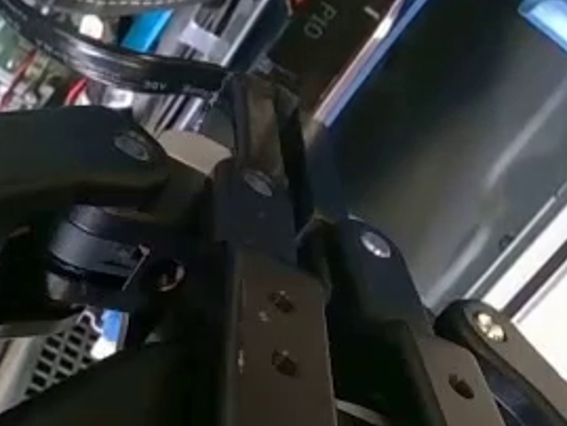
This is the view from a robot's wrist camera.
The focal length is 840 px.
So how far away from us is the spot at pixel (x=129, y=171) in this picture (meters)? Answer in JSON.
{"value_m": 0.105}
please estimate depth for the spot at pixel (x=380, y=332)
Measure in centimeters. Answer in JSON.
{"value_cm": 10.3}
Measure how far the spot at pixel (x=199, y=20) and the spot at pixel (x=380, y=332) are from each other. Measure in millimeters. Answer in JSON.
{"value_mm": 126}
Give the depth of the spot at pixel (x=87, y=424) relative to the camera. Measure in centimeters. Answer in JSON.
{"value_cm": 7.7}
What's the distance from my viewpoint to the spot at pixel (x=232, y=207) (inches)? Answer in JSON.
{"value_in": 4.3}
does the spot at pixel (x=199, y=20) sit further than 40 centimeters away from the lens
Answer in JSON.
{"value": false}
